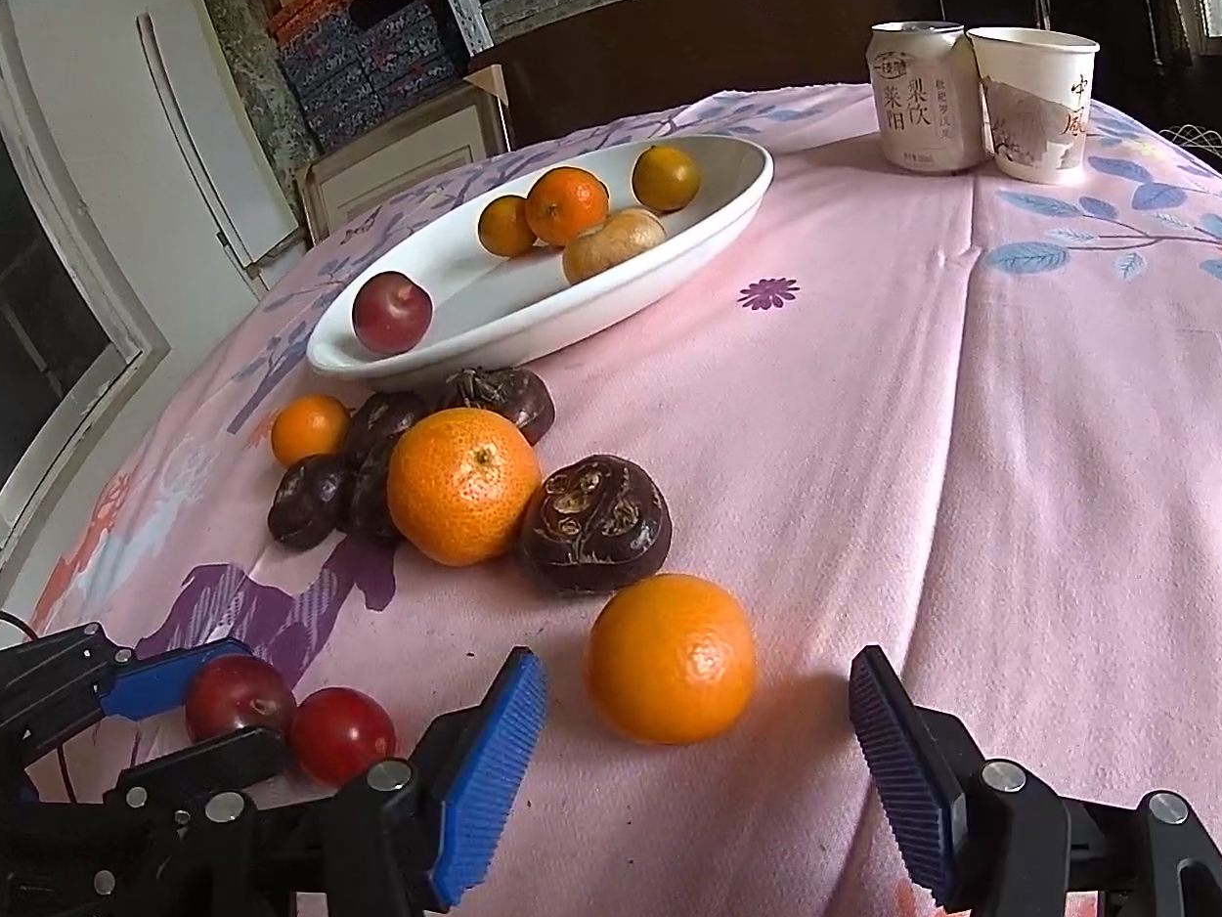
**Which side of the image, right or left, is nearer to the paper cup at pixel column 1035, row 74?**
right

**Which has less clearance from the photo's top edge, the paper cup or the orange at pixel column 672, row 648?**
the paper cup

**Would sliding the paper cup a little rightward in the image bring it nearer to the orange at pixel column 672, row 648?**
no

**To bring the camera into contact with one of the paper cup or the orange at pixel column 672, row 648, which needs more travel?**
the paper cup

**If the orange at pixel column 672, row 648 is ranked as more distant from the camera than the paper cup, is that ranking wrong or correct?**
wrong

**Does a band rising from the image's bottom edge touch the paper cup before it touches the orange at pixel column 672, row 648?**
no

